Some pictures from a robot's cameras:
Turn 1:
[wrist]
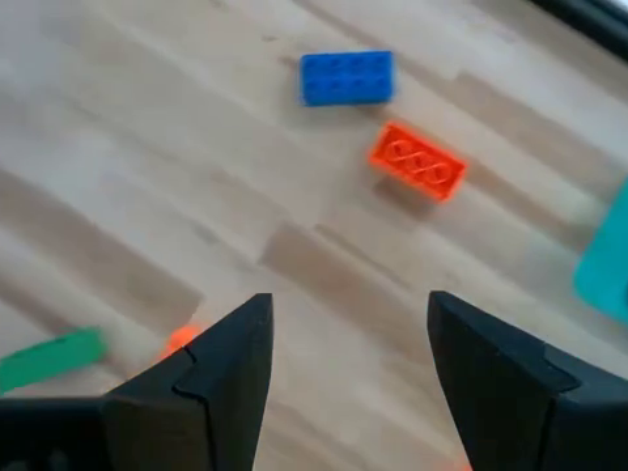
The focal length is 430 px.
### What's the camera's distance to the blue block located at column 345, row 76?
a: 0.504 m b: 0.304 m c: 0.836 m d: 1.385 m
b

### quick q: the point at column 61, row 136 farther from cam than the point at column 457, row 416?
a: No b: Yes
b

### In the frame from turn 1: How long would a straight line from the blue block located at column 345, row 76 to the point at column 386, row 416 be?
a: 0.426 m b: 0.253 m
b

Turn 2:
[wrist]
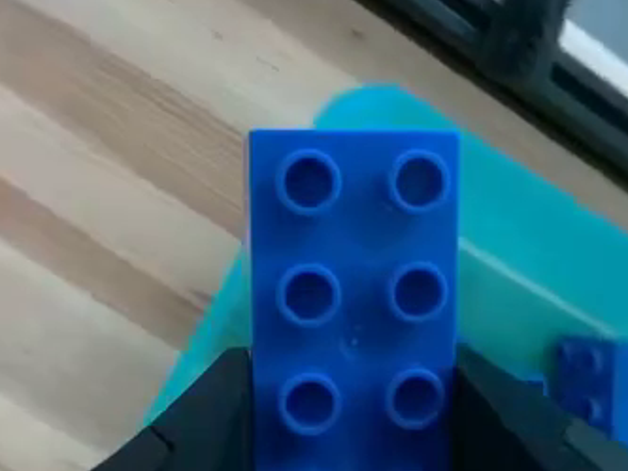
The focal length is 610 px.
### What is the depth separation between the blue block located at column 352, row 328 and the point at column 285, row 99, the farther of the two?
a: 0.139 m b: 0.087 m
a

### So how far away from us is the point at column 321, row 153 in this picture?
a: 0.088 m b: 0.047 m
a

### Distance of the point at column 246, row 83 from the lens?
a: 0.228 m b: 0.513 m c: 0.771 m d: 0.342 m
a

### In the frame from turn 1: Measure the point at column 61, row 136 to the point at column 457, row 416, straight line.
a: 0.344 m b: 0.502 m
a

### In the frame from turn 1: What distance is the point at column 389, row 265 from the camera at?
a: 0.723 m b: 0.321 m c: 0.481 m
b

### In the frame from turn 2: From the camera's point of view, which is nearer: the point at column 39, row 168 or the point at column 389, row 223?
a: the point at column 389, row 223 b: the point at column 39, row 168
a

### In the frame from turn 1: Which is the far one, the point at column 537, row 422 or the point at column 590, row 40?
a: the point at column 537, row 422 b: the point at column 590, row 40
b

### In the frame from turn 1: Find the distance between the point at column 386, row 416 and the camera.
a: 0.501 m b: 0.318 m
b

